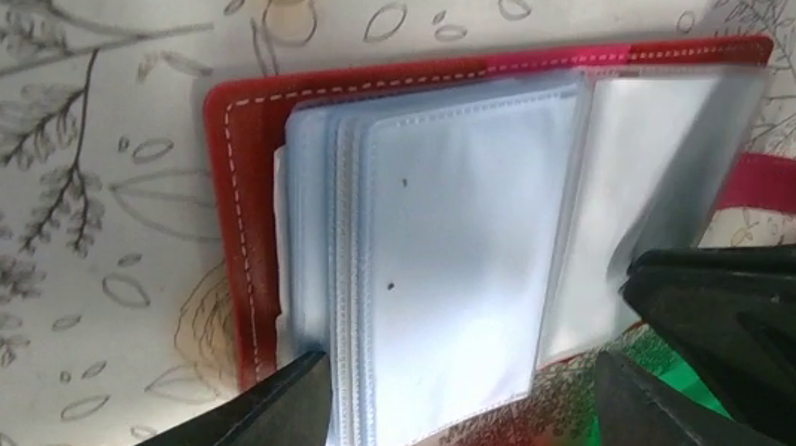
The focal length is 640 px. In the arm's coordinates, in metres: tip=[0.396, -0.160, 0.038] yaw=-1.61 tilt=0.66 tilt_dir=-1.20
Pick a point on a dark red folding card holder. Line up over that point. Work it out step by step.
Dark red folding card holder: at (250, 104)
Spot straight below the gripper: (443, 334)
Error right in the image ≈ -0.031 m
Error up in the image ≈ 0.061 m
Image right, in the arm's axes = (cos(yaw), sin(yaw)) = (cos(-1.61), sin(-1.61)) = (-0.039, -0.999)
Image up, in the arm's axes = (-sin(yaw), cos(yaw)) = (0.999, -0.039)
Move = error right × image right + error up × image up = -0.031 × (-0.039, -0.999) + 0.061 × (0.999, -0.039) = (0.062, 0.029) m
New position = tip + move = (0.396, -0.160) + (0.062, 0.029) = (0.458, -0.131) m
Distance to move = √(0.062² + 0.029²) = 0.068 m
Already lined up (within 0.02 m)? 0.068 ≥ 0.02, so no
